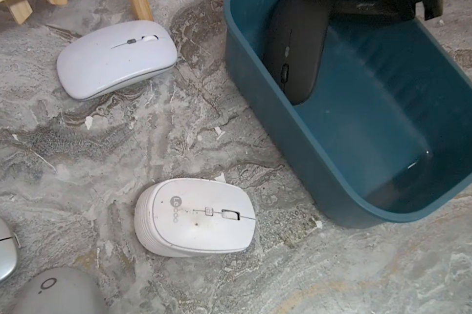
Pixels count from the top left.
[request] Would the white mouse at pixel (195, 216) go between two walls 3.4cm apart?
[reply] no
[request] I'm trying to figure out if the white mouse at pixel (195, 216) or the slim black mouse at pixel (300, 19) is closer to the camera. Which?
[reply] Comparing how far the white mouse at pixel (195, 216) and the slim black mouse at pixel (300, 19) are from the camera, the nearer is the white mouse.
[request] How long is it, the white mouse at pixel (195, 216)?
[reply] Along its longest axis, the white mouse at pixel (195, 216) measures 9.4cm.
